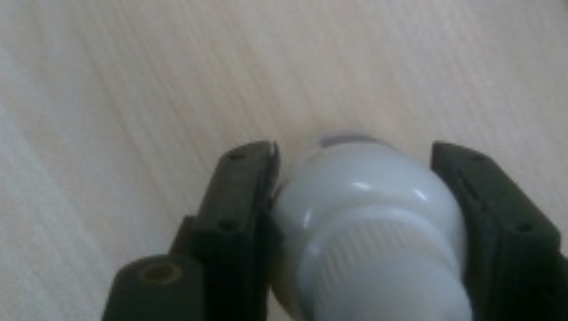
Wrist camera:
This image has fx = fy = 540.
Is the separation between the small white bottle at (371, 265) and the camera under 3 centimeters?
no
depth of the spot at pixel (517, 272)
Tell me briefly.
About 7.3 centimeters.
Give me the depth of the spot at pixel (70, 119). Answer in a sentence.
It's 12.7 centimeters away.
Depth estimate for the spot at pixel (460, 20), please. Tell me briefly.
12.5 centimeters from the camera.
Along the viewing direction, how far away is the spot at pixel (16, 53)? Answer in a sentence.
The depth is 12.4 centimeters.
depth check: the spot at pixel (532, 171) beyond the spot at pixel (413, 265)?
yes
